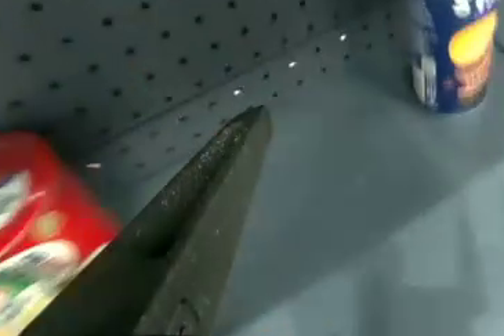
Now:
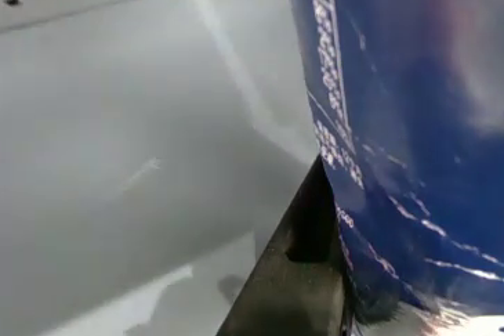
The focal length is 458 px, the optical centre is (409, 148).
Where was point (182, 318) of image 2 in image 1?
[406, 254]
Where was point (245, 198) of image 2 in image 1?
[424, 186]
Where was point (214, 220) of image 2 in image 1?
[410, 200]
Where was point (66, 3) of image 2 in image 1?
[300, 95]
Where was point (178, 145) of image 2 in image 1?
[380, 161]
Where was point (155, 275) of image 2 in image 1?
[385, 233]
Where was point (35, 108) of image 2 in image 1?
[302, 154]
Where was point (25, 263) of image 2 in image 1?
[319, 233]
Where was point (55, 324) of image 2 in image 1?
[342, 261]
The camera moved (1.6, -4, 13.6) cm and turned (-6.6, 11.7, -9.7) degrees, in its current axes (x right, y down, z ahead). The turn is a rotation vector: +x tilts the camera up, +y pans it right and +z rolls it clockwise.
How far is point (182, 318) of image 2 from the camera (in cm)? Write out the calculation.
Same point in image 1: (406, 254)
Lens distortion: small
Corrected for the turn = (406, 254) rotated by (6.6, -11.7, 9.7) degrees = (299, 192)
Parallax in y = 192 - 318 = -126 px
Pixels from centre = 192 - 148 = 44 px
Depth = (focal length · move down - pixels from centre · move ahead) / parallax = (458 · (-4) - 44 · 13.6) / (-126) = (-1832 - 598.4) / (-126) = -2430.4 / (-126) = 19.3 cm
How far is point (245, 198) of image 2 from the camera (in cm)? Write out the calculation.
Same point in image 1: (424, 186)
Lens distortion: small
Corrected for the turn = (424, 186) rotated by (6.6, -11.7, 9.7) degrees = (328, 127)
Parallax in x = 328 - 245 = 83 px
Pixels from centre = 328 - 409 = -81 px
Depth = (focal length · move right - pixels from centre · move ahead) / parallax = (458 · 1.6 - (-81) · 13.6) / 83 = (732.8 - (-1101.6)) / 83 = 1834.4 / 83 = 22.1 cm
